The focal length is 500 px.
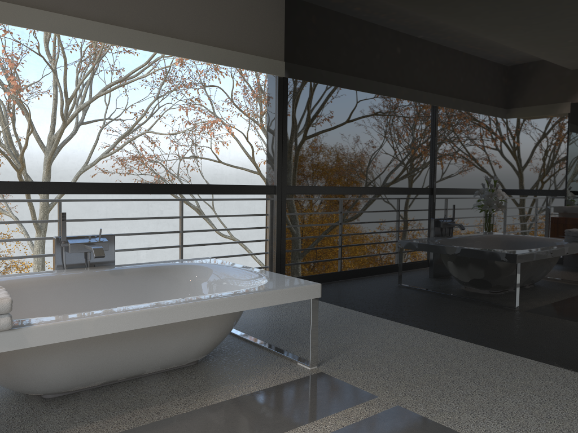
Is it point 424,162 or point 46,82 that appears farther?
point 46,82

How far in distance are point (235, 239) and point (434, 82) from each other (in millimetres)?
17280

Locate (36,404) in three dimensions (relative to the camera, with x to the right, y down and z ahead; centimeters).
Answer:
(-122, 94, 242)

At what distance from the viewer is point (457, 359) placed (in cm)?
316

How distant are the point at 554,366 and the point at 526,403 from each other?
69 centimetres

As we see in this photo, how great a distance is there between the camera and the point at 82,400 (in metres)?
2.48

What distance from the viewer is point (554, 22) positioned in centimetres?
302

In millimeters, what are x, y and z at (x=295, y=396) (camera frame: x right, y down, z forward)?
(33, 949, 2562)

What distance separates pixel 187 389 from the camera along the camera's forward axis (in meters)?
2.63

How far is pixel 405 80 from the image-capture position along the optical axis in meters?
3.89

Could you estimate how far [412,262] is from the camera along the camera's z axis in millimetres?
3876

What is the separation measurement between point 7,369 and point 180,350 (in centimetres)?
83

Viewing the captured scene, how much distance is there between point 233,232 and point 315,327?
3.92 m

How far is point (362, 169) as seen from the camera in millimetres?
4264

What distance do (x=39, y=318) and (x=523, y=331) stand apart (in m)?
2.80

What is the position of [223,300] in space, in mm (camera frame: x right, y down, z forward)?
(-331, 453, 2539)

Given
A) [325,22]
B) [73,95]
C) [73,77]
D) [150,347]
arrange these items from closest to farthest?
1. [150,347]
2. [325,22]
3. [73,77]
4. [73,95]

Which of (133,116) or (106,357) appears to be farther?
(133,116)

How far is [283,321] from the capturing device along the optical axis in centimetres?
397

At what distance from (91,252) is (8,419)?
1.36 meters

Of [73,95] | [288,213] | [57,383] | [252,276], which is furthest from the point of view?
[73,95]

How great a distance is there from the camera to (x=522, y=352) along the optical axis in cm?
322

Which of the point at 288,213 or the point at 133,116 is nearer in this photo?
the point at 288,213
